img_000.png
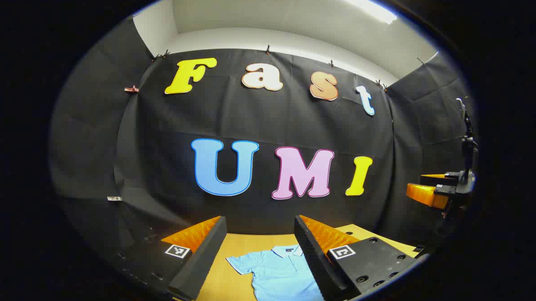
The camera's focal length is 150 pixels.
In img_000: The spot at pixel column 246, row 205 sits 72 centimeters from the camera.
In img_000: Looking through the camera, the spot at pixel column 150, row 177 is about 63 centimeters away.
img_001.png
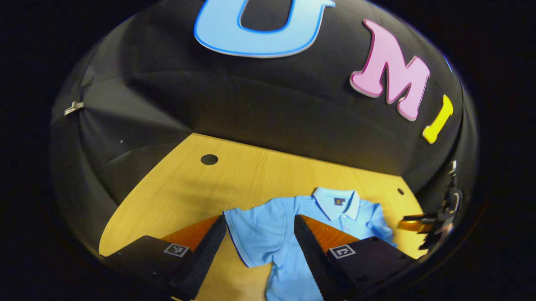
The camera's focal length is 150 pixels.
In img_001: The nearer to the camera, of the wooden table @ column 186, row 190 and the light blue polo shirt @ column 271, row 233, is the light blue polo shirt.
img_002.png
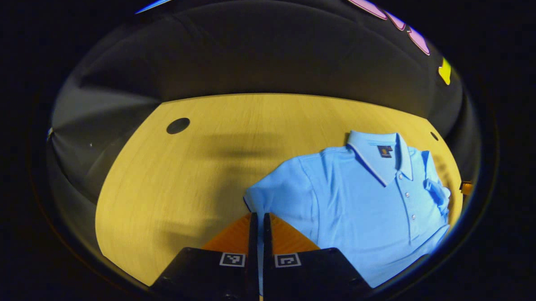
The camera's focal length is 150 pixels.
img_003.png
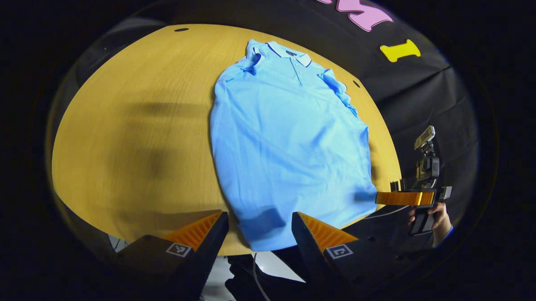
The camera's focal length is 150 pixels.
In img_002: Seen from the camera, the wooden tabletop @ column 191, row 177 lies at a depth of 18 centimeters.
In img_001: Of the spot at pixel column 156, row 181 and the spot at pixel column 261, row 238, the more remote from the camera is the spot at pixel column 156, row 181.
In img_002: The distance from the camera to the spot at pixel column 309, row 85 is 30 centimeters.
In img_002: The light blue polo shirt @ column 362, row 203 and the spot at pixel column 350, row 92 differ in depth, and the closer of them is the light blue polo shirt @ column 362, row 203.
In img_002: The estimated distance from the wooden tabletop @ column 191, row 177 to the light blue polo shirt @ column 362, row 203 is 24 centimeters.
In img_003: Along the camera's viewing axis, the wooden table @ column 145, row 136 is 13 centimeters out.
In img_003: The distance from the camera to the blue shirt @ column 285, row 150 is 20 centimeters.
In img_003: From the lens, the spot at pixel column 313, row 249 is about 8 centimeters away.
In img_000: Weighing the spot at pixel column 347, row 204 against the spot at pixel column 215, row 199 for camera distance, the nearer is the spot at pixel column 215, row 199.
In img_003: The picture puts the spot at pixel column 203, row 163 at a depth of 15 centimeters.
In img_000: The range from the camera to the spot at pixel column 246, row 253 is 55 centimeters.
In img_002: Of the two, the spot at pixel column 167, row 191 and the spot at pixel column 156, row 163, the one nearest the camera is the spot at pixel column 167, row 191.
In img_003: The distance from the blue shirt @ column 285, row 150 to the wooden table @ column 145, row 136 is 18 centimeters.
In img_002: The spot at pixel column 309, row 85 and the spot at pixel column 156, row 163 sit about 36 centimeters from each other.
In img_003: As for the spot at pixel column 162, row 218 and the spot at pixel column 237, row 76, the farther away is the spot at pixel column 237, row 76.
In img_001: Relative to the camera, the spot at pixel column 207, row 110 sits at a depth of 40 centimeters.
